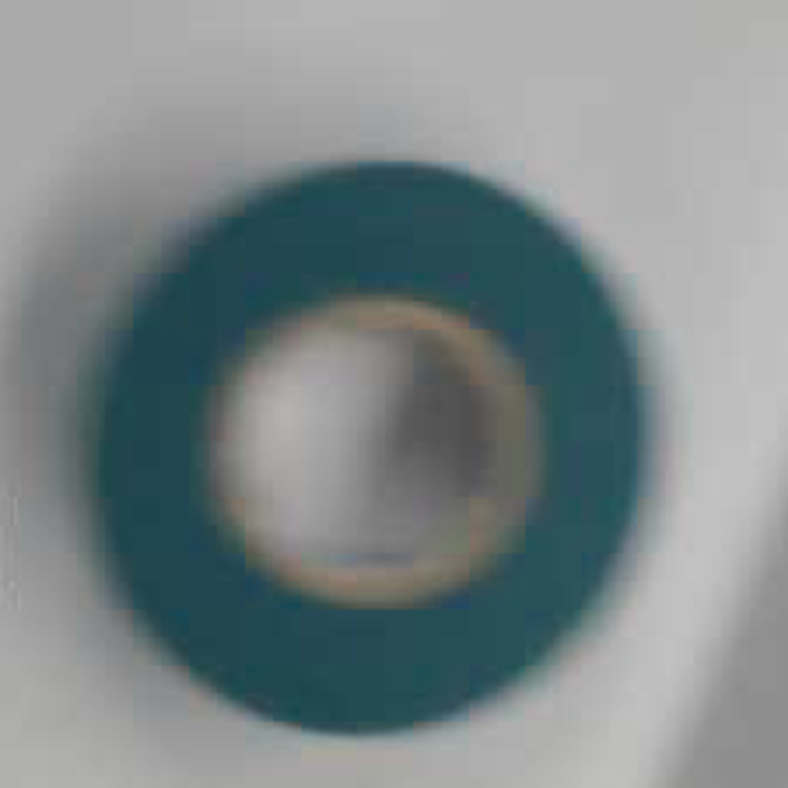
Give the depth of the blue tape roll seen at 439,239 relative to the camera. Around 27.3 cm
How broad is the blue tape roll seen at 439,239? Around 7.0 cm
